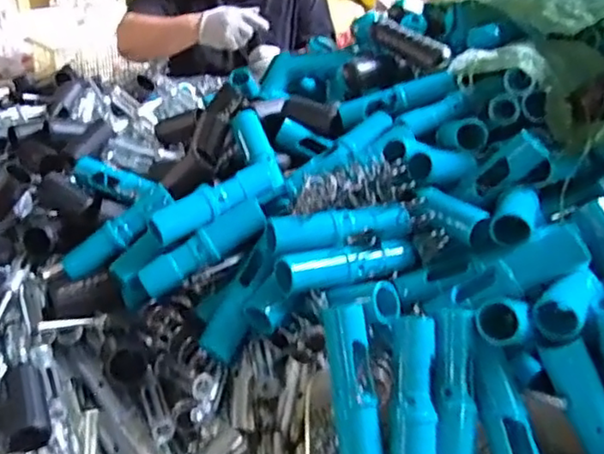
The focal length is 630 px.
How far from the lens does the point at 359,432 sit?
451 millimetres

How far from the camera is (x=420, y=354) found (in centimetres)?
46.4

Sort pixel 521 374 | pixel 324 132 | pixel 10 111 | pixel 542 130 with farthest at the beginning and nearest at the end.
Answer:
1. pixel 10 111
2. pixel 324 132
3. pixel 542 130
4. pixel 521 374

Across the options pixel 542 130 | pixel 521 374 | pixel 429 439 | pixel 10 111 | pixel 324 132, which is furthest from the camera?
pixel 10 111

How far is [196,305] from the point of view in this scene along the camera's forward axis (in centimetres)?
54.3

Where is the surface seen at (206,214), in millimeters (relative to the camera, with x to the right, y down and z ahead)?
(-87, -13, 547)

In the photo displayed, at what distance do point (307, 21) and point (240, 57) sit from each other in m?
0.201

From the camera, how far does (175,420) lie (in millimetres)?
500

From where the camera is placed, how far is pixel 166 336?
516mm

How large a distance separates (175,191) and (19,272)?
175 mm

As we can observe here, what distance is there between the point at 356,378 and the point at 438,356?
2.41 inches

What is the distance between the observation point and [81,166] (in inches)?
25.76

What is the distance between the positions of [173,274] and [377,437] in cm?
20.9

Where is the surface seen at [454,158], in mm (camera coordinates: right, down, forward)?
(131, -64, 582)

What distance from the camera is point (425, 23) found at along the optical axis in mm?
828

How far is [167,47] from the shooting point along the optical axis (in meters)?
1.278

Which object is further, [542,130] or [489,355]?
[542,130]

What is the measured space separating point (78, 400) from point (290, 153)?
323mm

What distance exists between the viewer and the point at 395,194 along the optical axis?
1.790 feet

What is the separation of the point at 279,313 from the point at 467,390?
14.2 centimetres

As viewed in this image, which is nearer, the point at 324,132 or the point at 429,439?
the point at 429,439

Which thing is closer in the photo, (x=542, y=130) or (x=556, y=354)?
(x=556, y=354)

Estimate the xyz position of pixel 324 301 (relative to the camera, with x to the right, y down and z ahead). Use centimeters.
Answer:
(1.4, 5.6, 50.3)
